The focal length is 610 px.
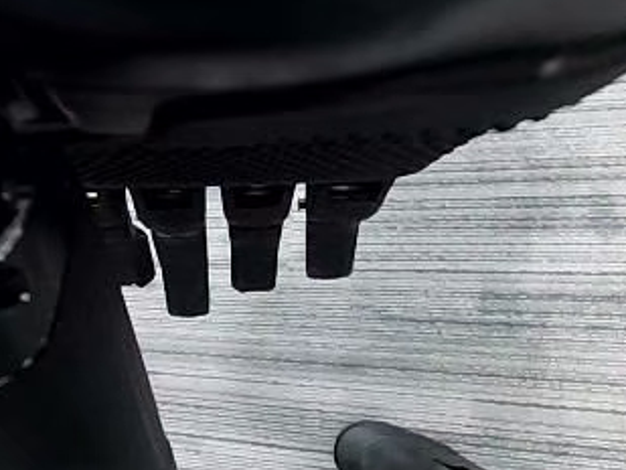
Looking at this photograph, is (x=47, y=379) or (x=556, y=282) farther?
(x=556, y=282)

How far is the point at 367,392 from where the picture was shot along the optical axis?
1.904 feet

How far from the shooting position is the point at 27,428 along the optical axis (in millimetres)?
53

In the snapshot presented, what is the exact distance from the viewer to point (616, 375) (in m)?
0.563

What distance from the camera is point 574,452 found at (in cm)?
54.9

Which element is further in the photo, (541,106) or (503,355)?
(503,355)

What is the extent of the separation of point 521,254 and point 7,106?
588 mm

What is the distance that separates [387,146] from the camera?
6.9cm

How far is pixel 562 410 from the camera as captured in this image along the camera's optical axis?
55.9cm

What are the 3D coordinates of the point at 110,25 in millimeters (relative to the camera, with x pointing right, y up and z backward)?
(-15, 15, -46)

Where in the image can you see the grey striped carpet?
(554, 300)

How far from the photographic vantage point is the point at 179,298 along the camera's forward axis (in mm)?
143

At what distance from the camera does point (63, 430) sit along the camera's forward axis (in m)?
0.055

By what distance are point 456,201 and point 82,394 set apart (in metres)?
0.585

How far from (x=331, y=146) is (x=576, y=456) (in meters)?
0.565

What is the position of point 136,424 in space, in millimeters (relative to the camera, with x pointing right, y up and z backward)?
(-19, -21, -64)

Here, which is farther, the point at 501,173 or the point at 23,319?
the point at 501,173

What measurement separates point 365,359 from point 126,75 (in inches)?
22.04
